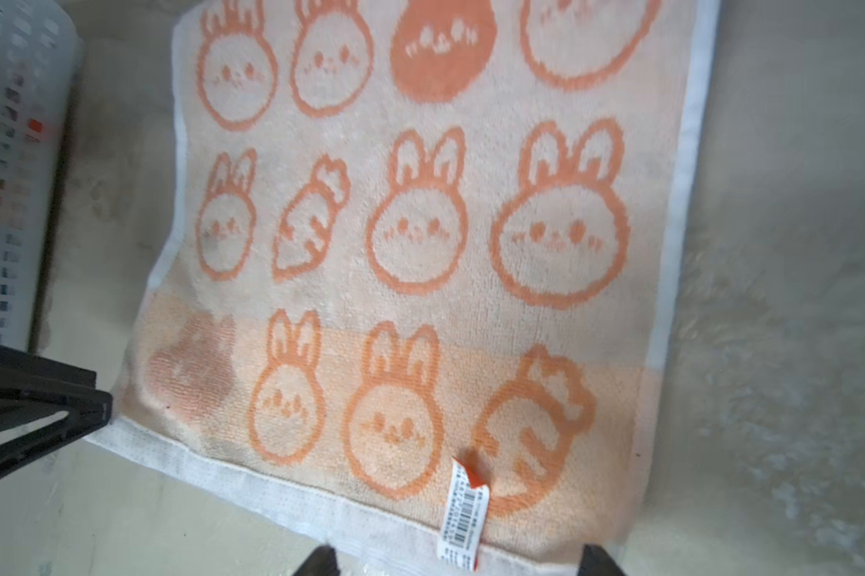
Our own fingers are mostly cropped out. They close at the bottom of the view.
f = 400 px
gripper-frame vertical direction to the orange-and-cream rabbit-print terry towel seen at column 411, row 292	up
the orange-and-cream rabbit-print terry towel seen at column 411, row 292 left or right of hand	left
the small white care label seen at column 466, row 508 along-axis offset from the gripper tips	2.1 in
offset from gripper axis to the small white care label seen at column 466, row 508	0.2 in right and 1.5 in down
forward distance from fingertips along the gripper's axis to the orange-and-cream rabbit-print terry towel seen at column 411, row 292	4.1 in
